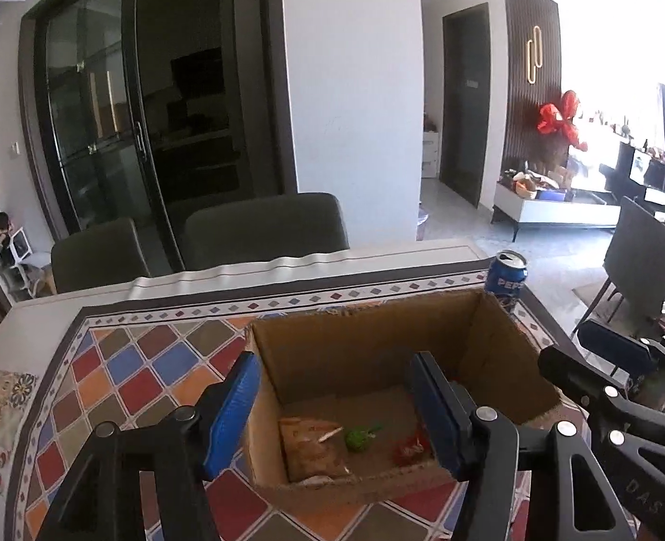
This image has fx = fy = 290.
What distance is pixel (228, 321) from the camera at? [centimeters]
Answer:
46.7 cm.
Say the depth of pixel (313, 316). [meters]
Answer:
0.250 m.
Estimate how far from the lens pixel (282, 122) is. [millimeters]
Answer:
1111 mm.
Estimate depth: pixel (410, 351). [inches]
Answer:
11.7 in.
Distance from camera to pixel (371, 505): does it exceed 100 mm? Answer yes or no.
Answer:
Yes.
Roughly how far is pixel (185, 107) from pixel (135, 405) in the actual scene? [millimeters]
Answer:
3392 mm.
